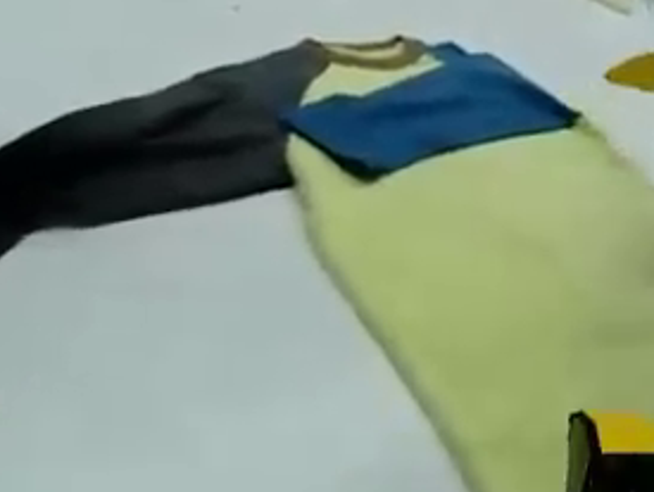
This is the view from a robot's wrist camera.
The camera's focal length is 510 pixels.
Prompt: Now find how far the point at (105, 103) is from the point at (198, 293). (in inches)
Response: 7

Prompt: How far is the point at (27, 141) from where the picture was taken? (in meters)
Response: 0.27

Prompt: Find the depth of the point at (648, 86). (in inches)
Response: 11

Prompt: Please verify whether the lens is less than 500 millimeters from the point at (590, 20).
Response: no

